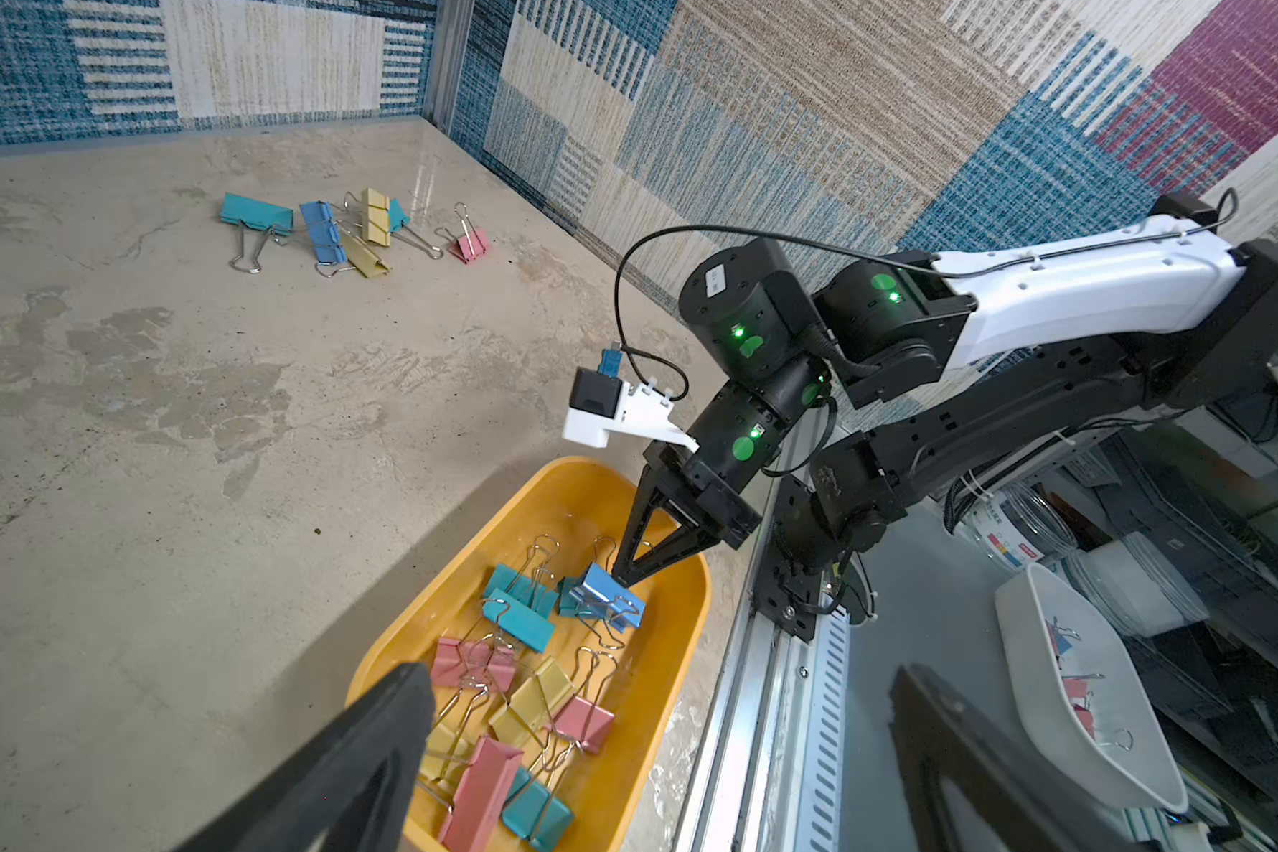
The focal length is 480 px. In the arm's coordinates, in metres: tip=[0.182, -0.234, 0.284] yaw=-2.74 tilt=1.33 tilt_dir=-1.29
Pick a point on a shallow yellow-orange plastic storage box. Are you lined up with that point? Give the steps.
Shallow yellow-orange plastic storage box: at (571, 502)
Where the gripper would land if lowered straight down: below the picture
Error right in the picture ≈ 0.030 m
Error up in the picture ≈ 0.225 m
Picture right, in the arm's axes = (cos(yaw), sin(yaw)) = (cos(-2.74), sin(-2.74)) = (-0.920, -0.391)
Picture up, in the arm's axes = (-sin(yaw), cos(yaw)) = (0.391, -0.920)
Move = error right · picture right + error up · picture up = 0.030 · (-0.920, -0.391) + 0.225 · (0.391, -0.920) = (0.060, -0.219) m
Goal = tip + move = (0.182, -0.234) + (0.060, -0.219) = (0.242, -0.453) m
Distance to move = √(0.060² + (-0.219)²) = 0.227 m
Lined up (within 0.02 m)? 0.227 ≥ 0.02, so no
